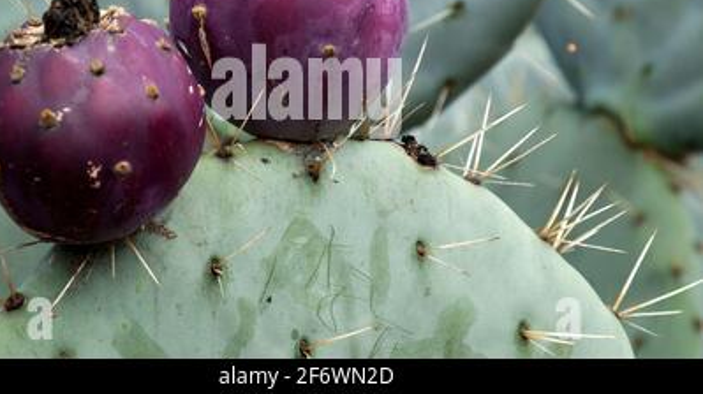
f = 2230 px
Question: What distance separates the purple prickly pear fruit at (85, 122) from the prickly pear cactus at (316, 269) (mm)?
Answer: about 82 mm

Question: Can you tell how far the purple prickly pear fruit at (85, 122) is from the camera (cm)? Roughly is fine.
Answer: about 54 cm

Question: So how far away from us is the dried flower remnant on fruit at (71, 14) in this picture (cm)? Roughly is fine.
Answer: about 54 cm

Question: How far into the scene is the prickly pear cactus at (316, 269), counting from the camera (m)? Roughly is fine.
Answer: about 0.58 m

